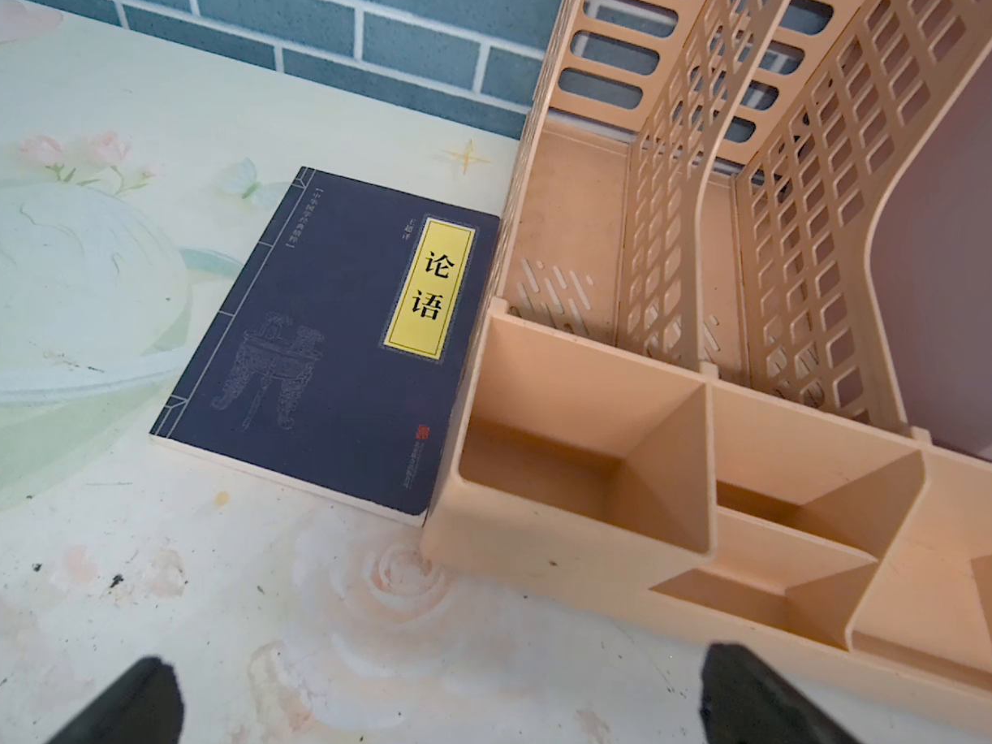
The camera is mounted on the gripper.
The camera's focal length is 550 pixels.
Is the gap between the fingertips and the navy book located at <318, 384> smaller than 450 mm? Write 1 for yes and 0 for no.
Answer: 1
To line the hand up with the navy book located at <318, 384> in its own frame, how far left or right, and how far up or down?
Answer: 56 mm left, then 46 mm down
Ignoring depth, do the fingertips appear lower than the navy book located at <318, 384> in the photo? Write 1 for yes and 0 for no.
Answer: 1
